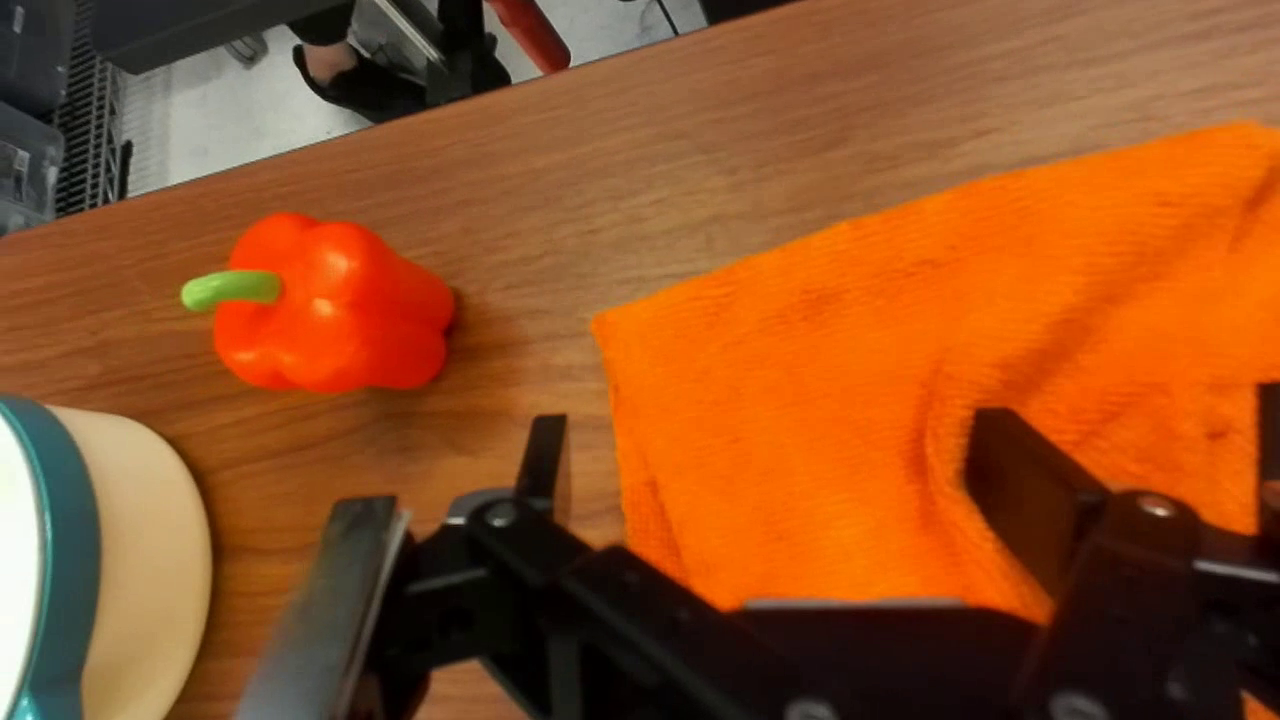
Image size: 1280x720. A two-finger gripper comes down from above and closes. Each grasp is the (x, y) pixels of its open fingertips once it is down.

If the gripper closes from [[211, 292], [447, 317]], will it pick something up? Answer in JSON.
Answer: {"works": true}

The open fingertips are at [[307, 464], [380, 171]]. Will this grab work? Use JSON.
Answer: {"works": true}

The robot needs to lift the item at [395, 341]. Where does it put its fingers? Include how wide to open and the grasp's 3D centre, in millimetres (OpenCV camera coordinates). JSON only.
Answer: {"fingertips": [[203, 401], [447, 216]], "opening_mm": 83, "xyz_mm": [-83, -13, 188]}

